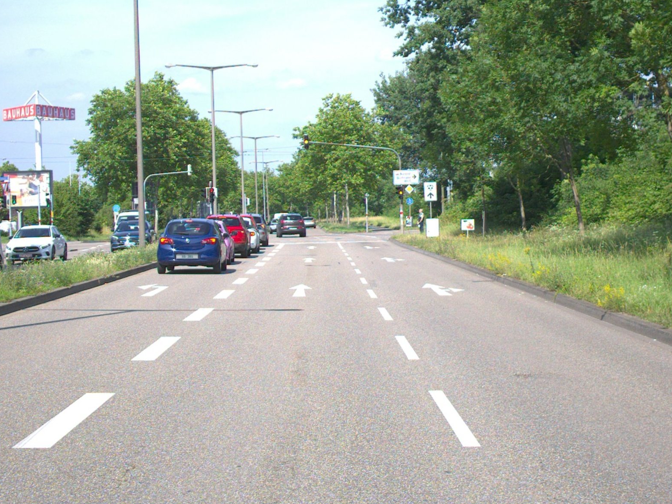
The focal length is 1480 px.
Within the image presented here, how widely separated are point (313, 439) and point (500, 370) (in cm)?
483

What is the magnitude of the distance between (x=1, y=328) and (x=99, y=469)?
11386mm

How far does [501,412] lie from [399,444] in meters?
1.87

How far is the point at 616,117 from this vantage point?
117 feet

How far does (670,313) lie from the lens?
1980 cm

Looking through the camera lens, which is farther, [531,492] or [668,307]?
[668,307]

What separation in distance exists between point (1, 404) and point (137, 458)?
9.81ft

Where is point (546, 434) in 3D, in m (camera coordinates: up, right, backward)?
(-1.29, 1.49, -10.48)

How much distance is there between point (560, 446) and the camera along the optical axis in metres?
9.90

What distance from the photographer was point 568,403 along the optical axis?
12293 millimetres

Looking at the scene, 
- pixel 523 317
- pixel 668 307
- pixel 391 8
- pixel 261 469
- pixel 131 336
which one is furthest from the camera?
pixel 391 8

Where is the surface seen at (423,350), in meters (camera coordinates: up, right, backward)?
(-1.12, 1.00, -16.92)

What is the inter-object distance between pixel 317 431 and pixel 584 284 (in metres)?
15.7

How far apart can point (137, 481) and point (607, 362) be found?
317 inches

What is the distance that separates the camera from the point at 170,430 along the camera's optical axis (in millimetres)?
10720

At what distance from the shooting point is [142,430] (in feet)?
35.0

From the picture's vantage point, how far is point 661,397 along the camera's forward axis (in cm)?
1254

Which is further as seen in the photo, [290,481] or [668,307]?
[668,307]

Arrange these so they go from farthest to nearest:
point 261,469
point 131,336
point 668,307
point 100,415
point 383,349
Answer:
point 668,307 → point 131,336 → point 383,349 → point 100,415 → point 261,469

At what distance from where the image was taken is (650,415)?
11399 mm

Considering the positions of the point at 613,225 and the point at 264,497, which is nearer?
the point at 264,497

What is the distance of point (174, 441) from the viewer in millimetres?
10268

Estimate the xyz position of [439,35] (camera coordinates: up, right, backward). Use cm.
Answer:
(981, 475, -6741)
